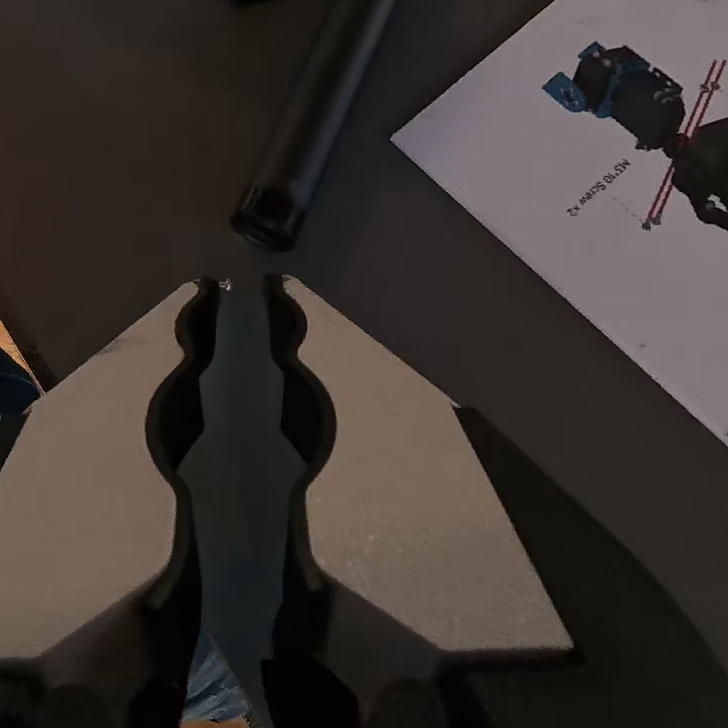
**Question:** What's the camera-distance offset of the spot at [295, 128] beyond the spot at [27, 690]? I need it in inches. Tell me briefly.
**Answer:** The spot at [295, 128] is 3.9 in farther back.

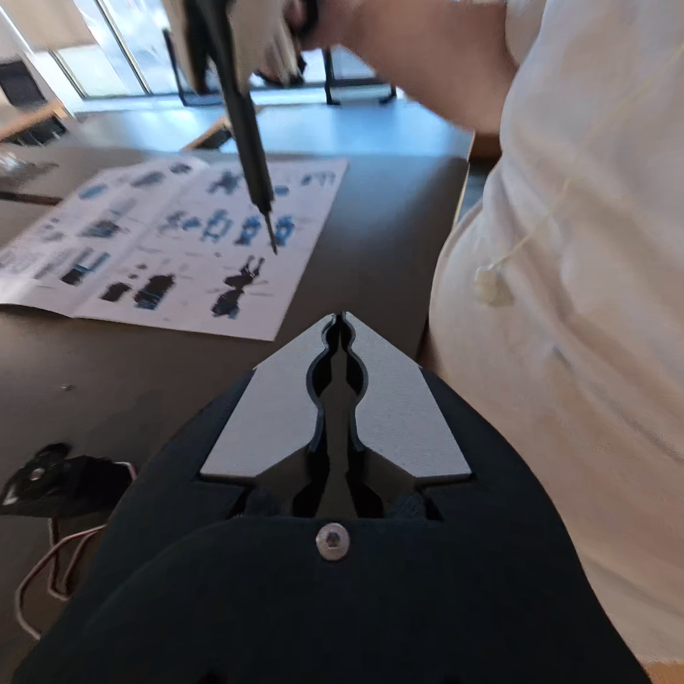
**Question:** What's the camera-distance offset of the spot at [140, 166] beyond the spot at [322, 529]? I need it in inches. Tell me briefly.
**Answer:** The spot at [140, 166] is 15.0 in farther back.

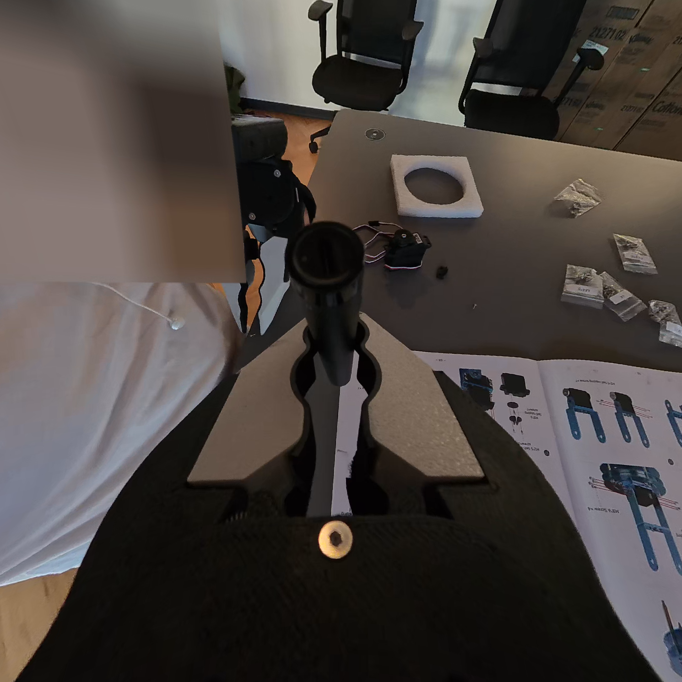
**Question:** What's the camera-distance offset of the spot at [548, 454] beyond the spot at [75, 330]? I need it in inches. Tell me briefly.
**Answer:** The spot at [548, 454] is 2.8 in farther back.

